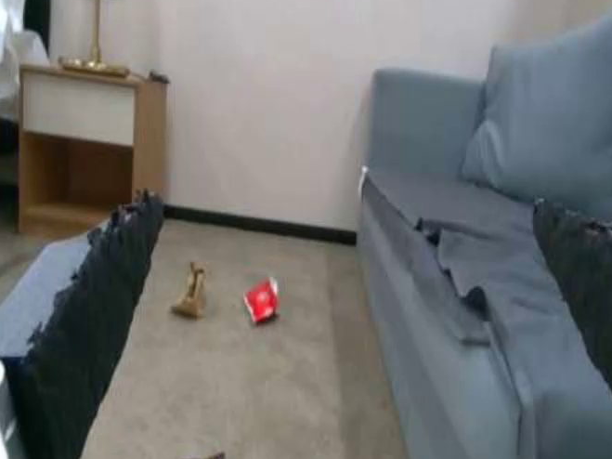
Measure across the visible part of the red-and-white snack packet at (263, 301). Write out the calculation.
Actual size ≈ 9.7 cm
Opposite edges: (246, 307), (278, 296)
Apparent size = √((278 − 246)² + (307 − 296)²) = 34 px
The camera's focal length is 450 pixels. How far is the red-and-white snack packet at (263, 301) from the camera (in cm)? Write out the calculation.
Depth = focal length × actual size / apparent size = 450 × 9.7 / 34 = 128.4 cm
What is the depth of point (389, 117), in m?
1.719
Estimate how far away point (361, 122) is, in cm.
187.9
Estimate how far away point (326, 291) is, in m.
1.494
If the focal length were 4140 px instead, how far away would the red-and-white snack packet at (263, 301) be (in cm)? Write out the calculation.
Depth = focal length × actual size / apparent size = 4140 × 9.7 / 34 = 1181.1 cm
